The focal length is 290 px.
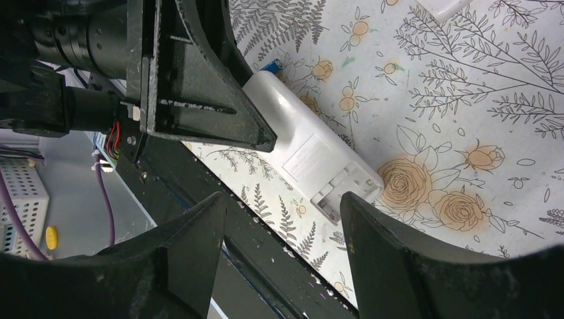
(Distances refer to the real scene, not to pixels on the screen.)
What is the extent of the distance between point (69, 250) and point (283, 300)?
21.01 inches

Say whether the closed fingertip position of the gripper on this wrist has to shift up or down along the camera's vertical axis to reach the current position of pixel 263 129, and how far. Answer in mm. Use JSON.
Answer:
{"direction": "up", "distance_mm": 40}

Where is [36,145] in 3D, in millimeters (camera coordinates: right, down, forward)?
(-585, -40, 670)

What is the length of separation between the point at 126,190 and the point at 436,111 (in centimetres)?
42.9

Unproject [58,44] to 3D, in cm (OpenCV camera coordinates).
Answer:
(-15.3, -8.0, 19.3)

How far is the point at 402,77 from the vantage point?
214mm

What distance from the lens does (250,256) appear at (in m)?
0.301

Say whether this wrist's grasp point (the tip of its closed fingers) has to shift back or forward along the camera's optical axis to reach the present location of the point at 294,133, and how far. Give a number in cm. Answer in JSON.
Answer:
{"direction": "forward", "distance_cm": 6.6}

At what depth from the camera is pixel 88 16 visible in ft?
0.605

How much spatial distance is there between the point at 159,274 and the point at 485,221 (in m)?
0.199

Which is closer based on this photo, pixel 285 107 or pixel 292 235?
pixel 285 107

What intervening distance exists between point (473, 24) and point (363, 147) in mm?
109

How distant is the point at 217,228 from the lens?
0.130 meters

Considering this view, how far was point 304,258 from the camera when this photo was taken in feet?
0.868

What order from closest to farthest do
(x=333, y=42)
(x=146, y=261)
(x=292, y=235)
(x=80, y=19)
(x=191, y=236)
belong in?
(x=146, y=261)
(x=191, y=236)
(x=80, y=19)
(x=333, y=42)
(x=292, y=235)

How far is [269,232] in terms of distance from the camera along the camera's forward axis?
0.942 ft

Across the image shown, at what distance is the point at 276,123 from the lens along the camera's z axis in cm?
21.9

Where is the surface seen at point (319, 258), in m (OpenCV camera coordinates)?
(0.031, 0.086, 0.256)

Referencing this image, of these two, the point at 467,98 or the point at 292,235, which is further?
the point at 292,235

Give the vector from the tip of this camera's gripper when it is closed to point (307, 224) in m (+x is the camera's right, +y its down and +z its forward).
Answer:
(0.022, 0.038, 0.113)

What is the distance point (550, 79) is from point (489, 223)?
0.093 meters

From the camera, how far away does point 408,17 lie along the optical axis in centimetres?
21.0

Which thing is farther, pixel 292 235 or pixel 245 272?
pixel 245 272

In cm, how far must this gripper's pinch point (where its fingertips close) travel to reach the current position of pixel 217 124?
7.7

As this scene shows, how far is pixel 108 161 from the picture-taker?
47.5cm

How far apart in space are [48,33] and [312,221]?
0.786ft

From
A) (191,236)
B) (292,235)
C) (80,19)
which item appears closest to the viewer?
(191,236)
